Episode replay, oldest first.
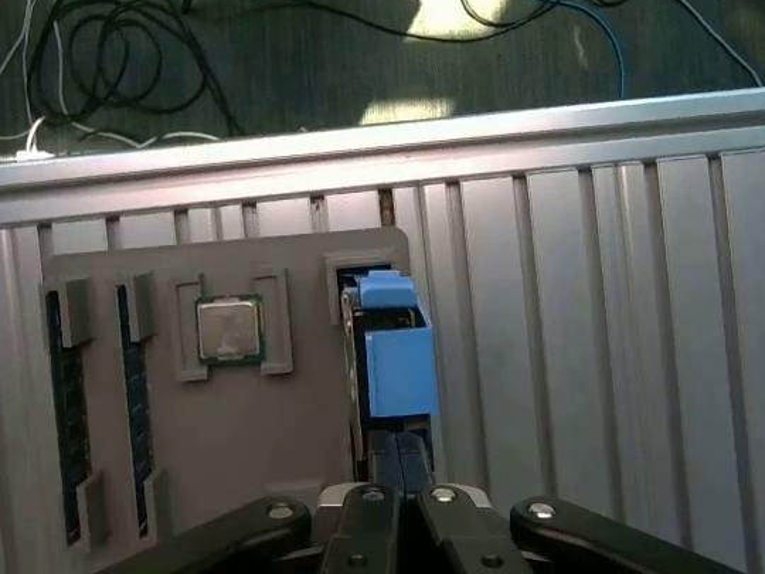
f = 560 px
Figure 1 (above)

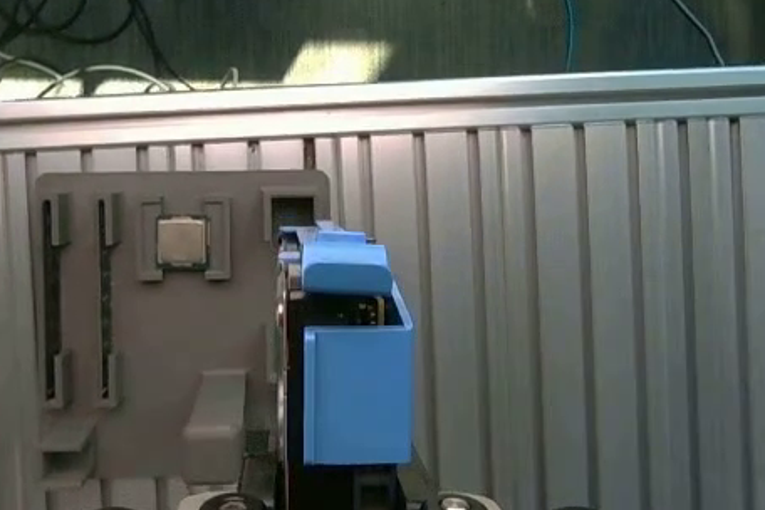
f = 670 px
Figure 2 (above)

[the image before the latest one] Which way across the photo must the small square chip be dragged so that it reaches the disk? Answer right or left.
right
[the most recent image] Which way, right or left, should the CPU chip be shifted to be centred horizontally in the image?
right
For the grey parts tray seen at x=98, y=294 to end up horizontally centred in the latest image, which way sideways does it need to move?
right
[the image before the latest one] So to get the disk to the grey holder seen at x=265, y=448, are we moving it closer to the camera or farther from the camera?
farther
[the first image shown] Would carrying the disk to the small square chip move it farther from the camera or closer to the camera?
farther
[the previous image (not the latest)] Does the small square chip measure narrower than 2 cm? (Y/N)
N
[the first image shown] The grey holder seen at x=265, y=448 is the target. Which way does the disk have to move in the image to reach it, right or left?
left
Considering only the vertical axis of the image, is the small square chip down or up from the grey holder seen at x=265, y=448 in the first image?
up
